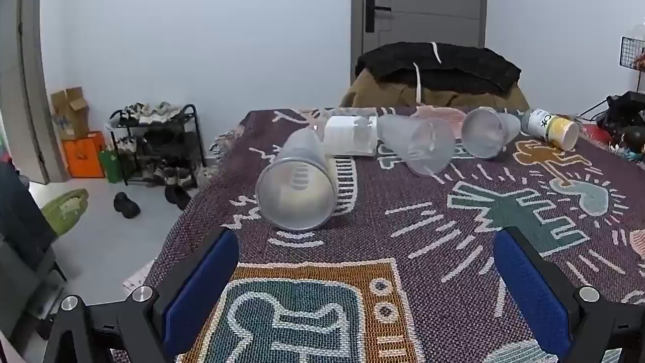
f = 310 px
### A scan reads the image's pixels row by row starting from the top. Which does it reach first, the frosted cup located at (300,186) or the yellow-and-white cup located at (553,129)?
the yellow-and-white cup

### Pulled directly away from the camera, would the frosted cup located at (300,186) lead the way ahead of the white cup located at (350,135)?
no

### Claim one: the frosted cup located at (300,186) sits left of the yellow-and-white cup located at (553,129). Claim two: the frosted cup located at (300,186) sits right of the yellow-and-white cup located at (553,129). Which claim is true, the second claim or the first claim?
the first claim

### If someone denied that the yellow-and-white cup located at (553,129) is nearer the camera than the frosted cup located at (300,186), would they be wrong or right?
right

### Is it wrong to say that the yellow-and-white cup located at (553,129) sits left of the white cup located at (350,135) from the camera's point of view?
yes

